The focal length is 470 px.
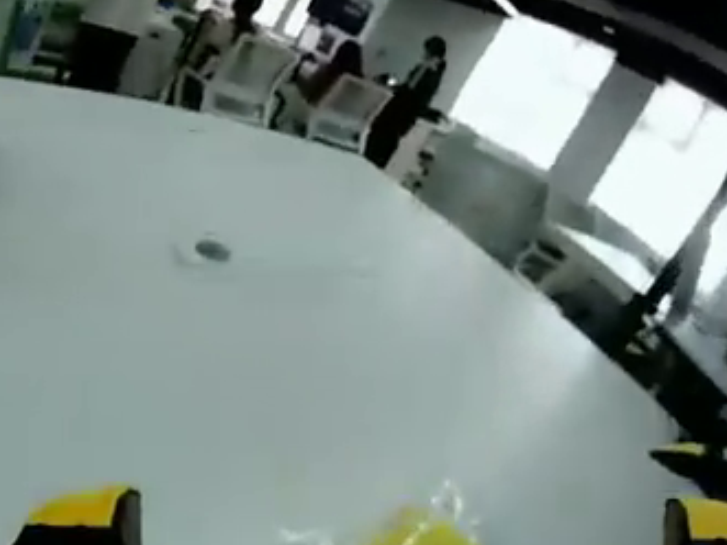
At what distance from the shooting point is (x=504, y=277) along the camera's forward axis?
918 mm

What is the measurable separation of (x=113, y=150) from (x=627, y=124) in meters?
4.637

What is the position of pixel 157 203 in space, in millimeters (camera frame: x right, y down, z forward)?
(-248, -82, 513)

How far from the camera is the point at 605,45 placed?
4.012 metres

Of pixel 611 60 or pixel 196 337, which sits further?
pixel 611 60

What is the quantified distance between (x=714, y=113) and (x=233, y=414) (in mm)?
4794

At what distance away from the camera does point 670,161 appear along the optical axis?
360.6 cm

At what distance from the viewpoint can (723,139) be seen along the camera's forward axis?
3.231 m

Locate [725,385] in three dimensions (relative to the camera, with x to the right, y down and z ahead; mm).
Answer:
(735, 233, 716)

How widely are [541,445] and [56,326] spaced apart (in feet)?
1.570

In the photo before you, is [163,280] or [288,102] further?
[288,102]

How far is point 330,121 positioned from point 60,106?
2435 millimetres

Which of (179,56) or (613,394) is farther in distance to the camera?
(179,56)

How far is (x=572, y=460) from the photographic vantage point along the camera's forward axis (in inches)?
17.85

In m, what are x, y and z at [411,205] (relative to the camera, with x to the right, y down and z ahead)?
(0.111, -0.154, 1.063)

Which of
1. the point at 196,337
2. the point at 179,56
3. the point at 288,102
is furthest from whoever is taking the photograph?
the point at 288,102

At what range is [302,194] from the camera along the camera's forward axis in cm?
77.2

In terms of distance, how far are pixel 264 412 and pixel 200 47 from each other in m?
2.814

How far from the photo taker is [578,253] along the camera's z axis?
6.695ft

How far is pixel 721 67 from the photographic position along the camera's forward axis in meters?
2.645

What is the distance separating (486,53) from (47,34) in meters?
4.623

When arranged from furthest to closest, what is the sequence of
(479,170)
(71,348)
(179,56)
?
(179,56) > (479,170) > (71,348)

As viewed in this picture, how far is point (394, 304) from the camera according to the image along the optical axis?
1.931ft
